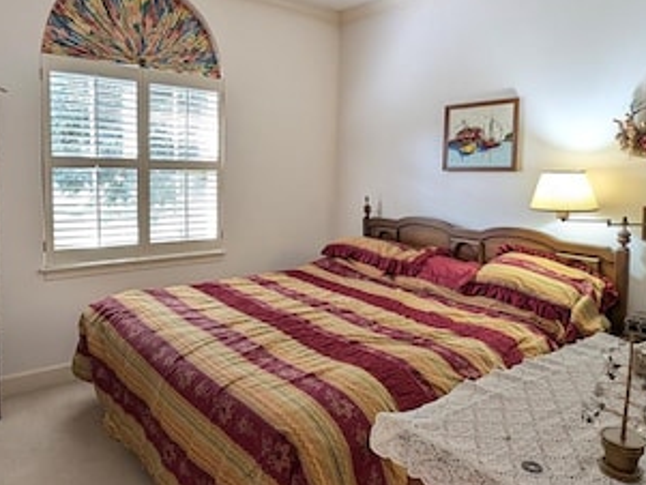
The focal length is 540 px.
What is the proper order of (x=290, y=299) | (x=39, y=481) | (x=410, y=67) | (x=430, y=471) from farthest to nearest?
(x=410, y=67) > (x=290, y=299) > (x=39, y=481) > (x=430, y=471)

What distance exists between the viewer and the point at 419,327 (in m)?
2.67

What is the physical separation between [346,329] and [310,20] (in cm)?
295

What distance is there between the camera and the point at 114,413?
110 inches

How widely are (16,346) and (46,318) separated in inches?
8.9

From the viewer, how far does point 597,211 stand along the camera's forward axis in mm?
3077

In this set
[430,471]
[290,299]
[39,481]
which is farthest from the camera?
[290,299]

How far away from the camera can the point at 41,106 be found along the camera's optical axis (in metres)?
3.33

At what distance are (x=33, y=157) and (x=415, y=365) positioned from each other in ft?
8.73

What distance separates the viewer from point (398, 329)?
104 inches

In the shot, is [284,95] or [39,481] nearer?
[39,481]

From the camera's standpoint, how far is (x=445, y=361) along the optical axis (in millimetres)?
2252

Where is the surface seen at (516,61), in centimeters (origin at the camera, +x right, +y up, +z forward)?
(125, 118, 341)

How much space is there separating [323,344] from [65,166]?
217 cm

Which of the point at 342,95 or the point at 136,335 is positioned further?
the point at 342,95

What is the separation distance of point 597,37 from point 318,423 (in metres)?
2.67

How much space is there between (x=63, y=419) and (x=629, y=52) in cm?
374

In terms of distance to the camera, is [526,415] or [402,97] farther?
[402,97]

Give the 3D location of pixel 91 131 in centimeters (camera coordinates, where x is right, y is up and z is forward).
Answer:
(-152, 74, 354)

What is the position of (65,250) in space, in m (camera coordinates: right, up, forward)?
(-1.67, -0.04, 3.54)

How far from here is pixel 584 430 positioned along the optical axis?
1.21 m

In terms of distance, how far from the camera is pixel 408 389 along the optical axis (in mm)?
2039

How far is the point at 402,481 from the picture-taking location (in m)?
1.90
